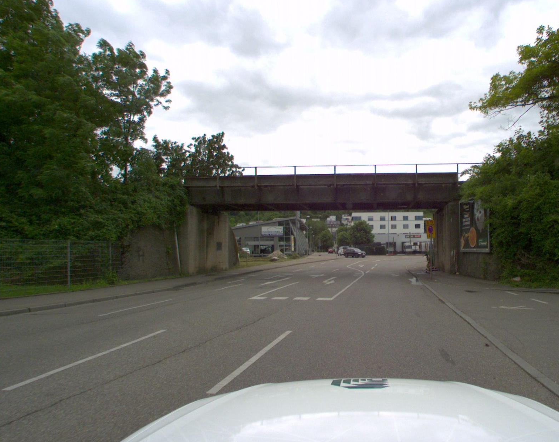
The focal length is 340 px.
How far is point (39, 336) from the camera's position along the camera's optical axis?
7.59 metres

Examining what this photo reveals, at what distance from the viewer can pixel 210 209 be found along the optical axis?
2711cm

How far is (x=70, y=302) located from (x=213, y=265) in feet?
42.9

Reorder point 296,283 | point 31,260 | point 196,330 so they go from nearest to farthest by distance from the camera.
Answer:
point 196,330 < point 296,283 < point 31,260

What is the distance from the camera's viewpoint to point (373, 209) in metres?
24.4

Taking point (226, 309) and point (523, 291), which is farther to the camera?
point (523, 291)

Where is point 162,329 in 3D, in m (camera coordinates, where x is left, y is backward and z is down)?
(2.31, -7.69, 2.23)

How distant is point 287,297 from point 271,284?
5314mm

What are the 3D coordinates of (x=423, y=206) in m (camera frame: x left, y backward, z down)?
(-10.51, -23.58, -1.08)

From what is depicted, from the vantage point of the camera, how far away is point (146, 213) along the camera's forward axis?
66.1 feet

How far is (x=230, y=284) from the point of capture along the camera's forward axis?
60.5 ft

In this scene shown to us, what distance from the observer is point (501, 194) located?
44.9 feet

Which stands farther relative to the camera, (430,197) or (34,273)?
(430,197)

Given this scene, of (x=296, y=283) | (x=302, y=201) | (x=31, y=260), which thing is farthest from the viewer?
(x=302, y=201)

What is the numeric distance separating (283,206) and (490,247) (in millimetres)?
15862

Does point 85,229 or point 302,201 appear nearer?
point 85,229

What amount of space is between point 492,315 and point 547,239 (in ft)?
24.2

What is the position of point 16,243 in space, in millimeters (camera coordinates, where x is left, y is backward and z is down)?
(11188, -18138, 1092)

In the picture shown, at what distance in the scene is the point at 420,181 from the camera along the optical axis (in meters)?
20.1

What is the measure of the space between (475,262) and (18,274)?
66.7 feet

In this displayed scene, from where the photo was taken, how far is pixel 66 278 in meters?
17.4

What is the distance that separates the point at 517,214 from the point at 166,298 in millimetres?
14144

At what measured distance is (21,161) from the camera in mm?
21163
